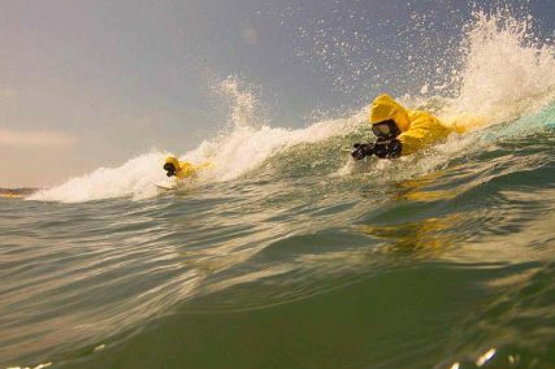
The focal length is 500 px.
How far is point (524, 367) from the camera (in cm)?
98.4
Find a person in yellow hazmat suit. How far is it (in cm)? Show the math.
Pixel: (402, 130)
Opposite edges: (355, 144), (464, 127)
Apparent size = √((464 - 355)² + (144 - 127)²) = 110 px
Physical size ≈ 75.0 cm
Depth = focal length · physical size / apparent size = 500 · 75.0 / 110 = 340.9 cm
